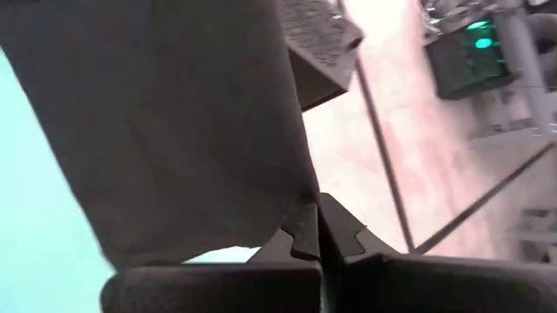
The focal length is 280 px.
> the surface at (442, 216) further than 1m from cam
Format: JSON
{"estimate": true}
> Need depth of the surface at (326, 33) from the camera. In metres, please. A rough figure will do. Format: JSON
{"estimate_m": 0.8}
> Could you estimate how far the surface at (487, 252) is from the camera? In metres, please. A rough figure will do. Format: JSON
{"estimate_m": 2.3}
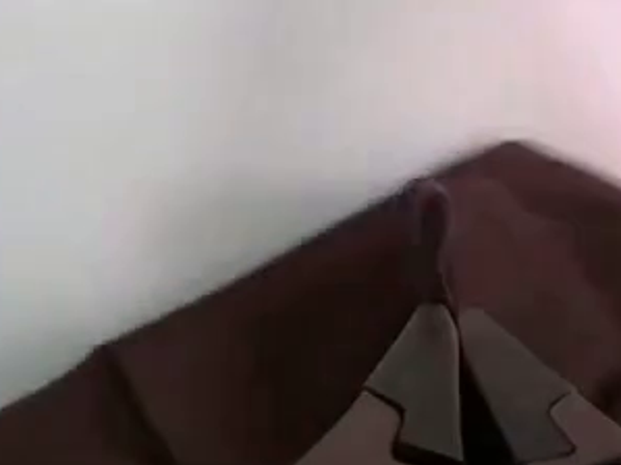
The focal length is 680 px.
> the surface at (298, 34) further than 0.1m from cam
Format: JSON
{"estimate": true}
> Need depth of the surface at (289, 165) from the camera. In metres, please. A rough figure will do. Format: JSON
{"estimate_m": 0.2}
